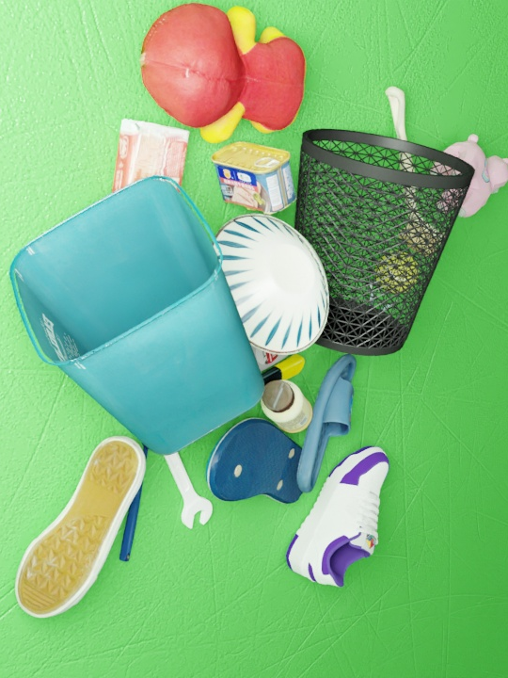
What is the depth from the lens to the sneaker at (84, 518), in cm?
102.6
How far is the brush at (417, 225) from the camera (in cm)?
125.3
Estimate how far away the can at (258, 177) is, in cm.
101.0
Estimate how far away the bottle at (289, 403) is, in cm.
116.1
